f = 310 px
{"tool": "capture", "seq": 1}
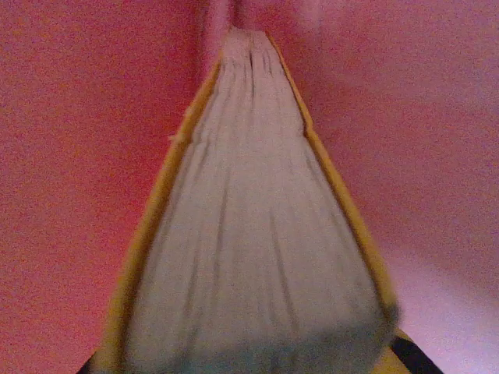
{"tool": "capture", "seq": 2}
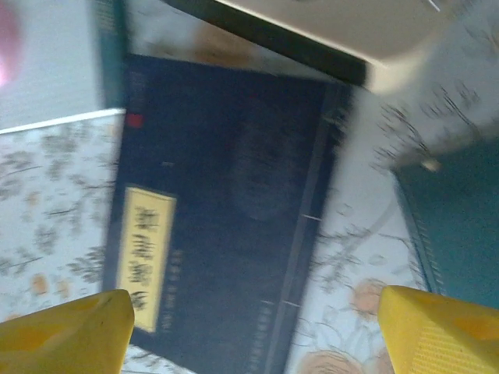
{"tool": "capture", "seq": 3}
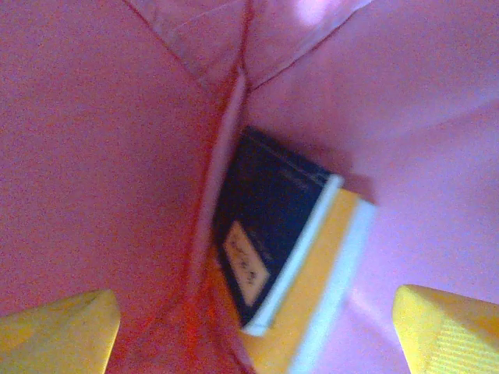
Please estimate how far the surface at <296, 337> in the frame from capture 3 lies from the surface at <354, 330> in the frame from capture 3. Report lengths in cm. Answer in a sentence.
It's about 3.7 cm.
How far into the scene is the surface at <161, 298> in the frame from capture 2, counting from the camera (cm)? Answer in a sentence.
The depth is 19.2 cm.
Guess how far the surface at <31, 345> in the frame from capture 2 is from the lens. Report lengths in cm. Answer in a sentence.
I'd estimate 6.8 cm.
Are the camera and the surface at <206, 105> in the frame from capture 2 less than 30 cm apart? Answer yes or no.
yes
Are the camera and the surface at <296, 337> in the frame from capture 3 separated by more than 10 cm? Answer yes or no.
yes
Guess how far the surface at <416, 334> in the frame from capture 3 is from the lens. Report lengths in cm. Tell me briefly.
Maybe 8.2 cm.
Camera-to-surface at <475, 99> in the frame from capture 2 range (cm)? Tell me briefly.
Maybe 13.5 cm.
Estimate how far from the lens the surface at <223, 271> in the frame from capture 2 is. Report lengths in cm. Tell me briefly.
Depth: 17.7 cm.
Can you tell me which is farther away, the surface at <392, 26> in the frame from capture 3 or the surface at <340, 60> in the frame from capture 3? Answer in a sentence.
The farther one is the surface at <340, 60> in the frame from capture 3.
